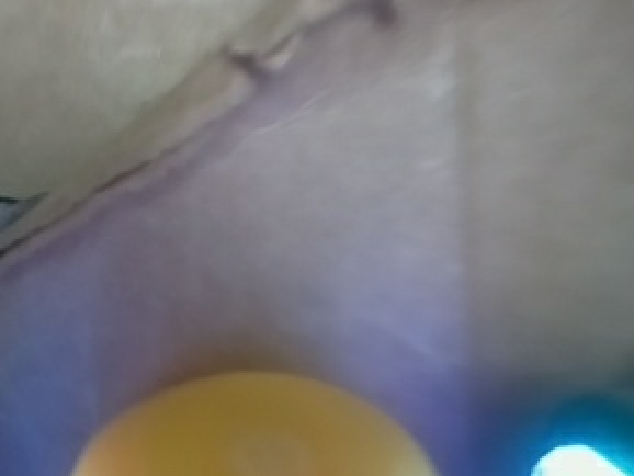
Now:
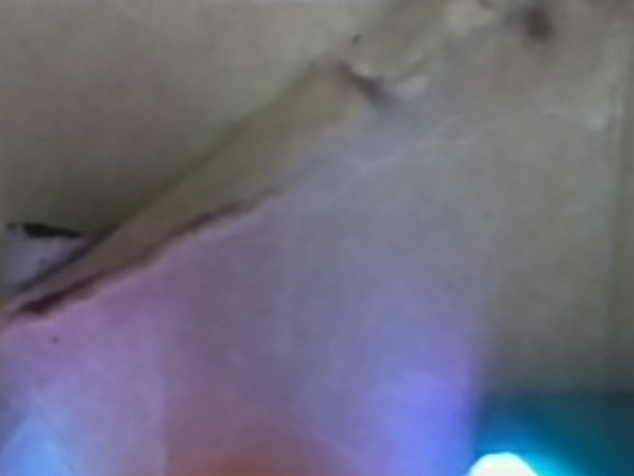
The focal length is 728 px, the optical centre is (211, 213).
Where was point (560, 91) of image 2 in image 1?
[405, 69]
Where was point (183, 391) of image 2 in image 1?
[111, 330]
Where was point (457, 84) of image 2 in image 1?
[321, 66]
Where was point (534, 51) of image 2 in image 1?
[382, 36]
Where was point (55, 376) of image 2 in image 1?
[4, 321]
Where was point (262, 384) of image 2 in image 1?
[178, 322]
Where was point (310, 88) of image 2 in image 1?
[204, 73]
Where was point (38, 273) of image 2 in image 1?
out of view
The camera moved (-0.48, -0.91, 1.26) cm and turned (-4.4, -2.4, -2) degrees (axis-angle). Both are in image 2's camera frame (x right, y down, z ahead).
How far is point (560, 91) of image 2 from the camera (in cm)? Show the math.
Same point in image 1: (405, 69)
Lens distortion: too large to triangulate
Depth ≈ 5.6 cm
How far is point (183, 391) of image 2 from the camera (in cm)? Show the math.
Same point in image 1: (111, 330)
Lens distortion: small
Corrected for the turn = (111, 330) rotated by (4.4, 2.4, 2) degrees = (140, 270)
Parallax in y = 270 − 391 = -121 px
Pixels from centre = 270 − 213 = 57 px
Depth = (focal length × move down − pixels from centre × move ahead) ÷ parallax = (728 × (-0.91) − 57 × 1.26) ÷ (-121) = (-662.48 − 71.82) ÷ (-121) = -734.3 ÷ (-121) = 6.1 cm
